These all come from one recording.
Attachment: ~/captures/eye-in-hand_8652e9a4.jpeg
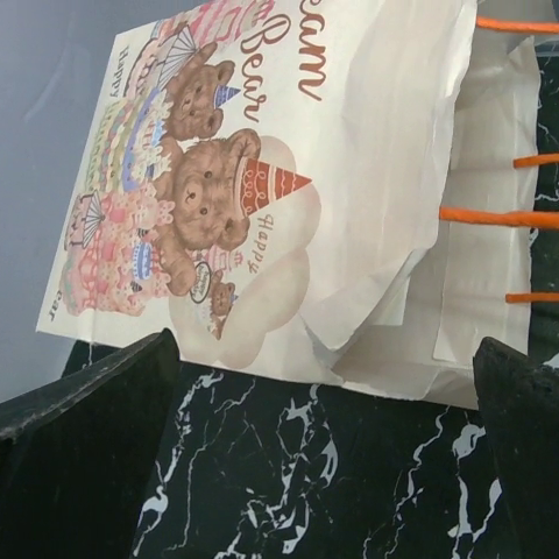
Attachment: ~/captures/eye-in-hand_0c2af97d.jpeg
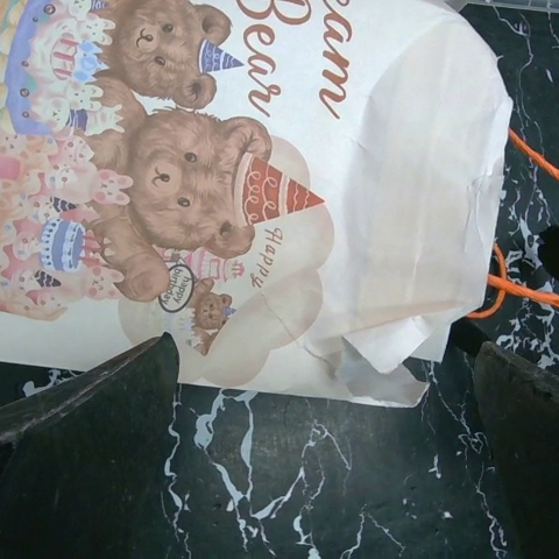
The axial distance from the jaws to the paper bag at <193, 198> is 7.3 centimetres.
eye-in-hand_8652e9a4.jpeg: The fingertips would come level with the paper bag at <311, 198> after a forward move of 7.9 centimetres.
